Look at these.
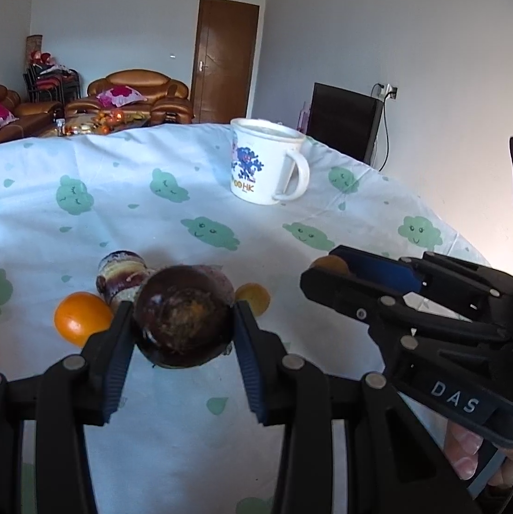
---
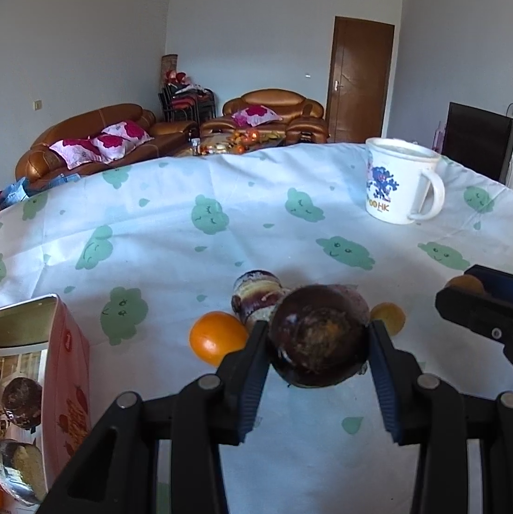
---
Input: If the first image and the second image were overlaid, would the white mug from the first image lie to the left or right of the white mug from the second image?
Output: left
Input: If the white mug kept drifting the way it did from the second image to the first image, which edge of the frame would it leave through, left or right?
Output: left
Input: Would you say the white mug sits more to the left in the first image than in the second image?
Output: yes
